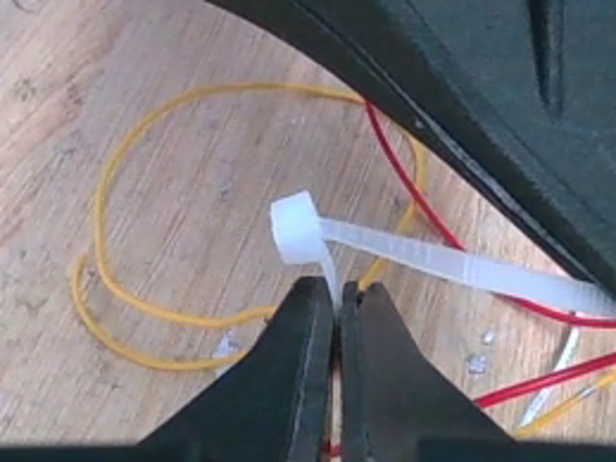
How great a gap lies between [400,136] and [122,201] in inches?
3.29

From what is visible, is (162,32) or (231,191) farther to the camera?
(162,32)

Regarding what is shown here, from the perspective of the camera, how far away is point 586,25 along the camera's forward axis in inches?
5.23

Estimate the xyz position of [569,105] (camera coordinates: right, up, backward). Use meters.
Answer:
(0.037, 0.018, -0.131)

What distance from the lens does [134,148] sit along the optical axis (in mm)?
283

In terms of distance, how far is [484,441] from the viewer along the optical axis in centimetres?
3.5

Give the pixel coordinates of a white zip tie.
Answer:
[457,270]

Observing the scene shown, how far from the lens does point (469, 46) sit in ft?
0.424

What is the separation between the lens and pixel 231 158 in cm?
27.1

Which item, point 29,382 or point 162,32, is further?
point 162,32

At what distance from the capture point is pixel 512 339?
0.218m

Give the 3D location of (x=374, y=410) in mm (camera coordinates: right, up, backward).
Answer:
(6, -17, -90)

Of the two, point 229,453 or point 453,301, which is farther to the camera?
point 453,301

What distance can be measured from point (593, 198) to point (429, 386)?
47 mm

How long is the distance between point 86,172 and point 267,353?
190mm

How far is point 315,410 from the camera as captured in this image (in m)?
0.090

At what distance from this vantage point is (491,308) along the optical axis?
0.733 feet

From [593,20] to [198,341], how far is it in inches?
5.60
